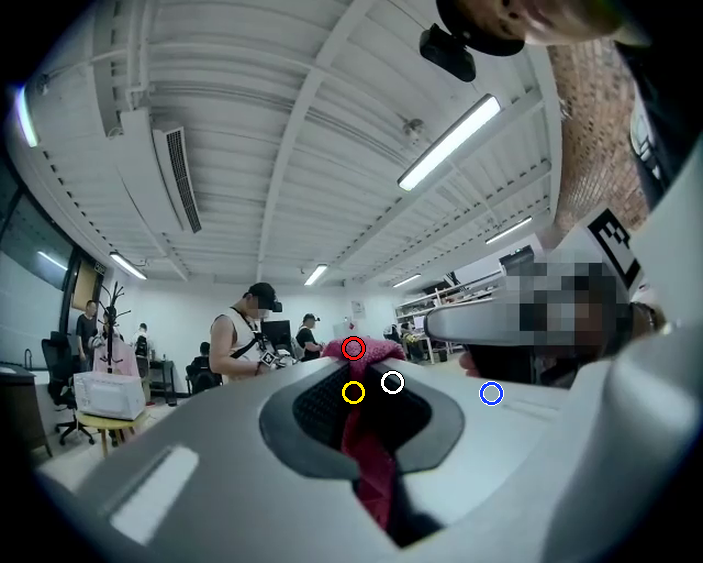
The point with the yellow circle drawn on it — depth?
7.4 cm.
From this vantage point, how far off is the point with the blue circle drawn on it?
The point with the blue circle drawn on it sits about 3.7 cm away.
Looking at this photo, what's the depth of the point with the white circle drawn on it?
I'd estimate 5.7 cm.
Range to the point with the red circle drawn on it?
Around 8.0 cm.
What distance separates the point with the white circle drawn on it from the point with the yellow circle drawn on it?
About 3.0 cm apart.
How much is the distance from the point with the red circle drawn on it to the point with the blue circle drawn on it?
Roughly 6.3 cm.
